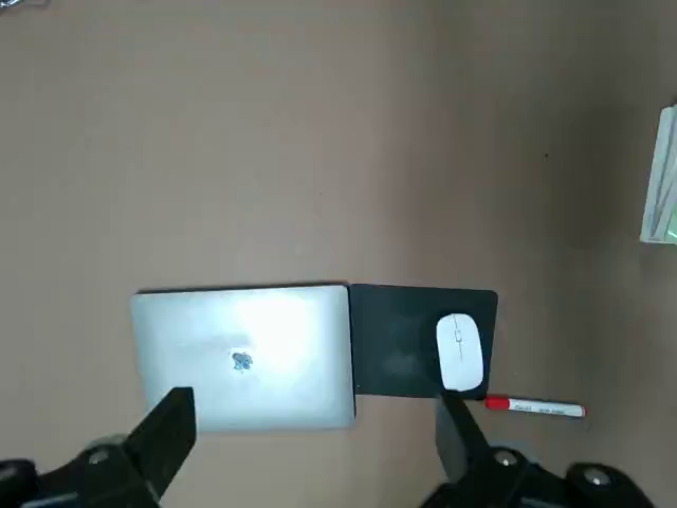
> I want to know how far the laptop seen at (244, 359) is from the point at (473, 356).
A) 20.6 cm
B) 31.6 cm
B
> Compute the depth of the laptop seen at (244, 359) in camera coordinates.
A) 25.9 cm
B) 38.7 cm
C) 57.9 cm
D) 86.6 cm
C
> Could you estimate how far the point at (553, 268) is from the camera?
A) 55.9 cm
B) 117.1 cm
C) 26.6 cm
D) 12.7 cm
A
